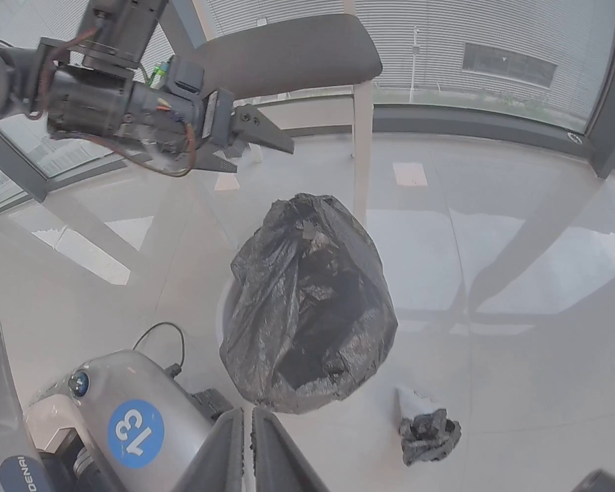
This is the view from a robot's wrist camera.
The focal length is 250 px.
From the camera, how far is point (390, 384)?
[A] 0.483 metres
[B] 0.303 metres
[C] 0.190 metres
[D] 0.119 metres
A
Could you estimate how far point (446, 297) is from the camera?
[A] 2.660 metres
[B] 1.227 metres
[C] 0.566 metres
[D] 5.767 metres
C
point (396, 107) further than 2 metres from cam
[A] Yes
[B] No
B
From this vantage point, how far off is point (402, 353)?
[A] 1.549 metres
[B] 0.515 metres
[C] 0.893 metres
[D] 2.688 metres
B
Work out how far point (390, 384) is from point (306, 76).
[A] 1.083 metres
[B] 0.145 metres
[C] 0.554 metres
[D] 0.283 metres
C
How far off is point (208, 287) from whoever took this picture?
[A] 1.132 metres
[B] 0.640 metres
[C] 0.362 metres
B
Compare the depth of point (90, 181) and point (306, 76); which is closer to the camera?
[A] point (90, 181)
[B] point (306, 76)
B
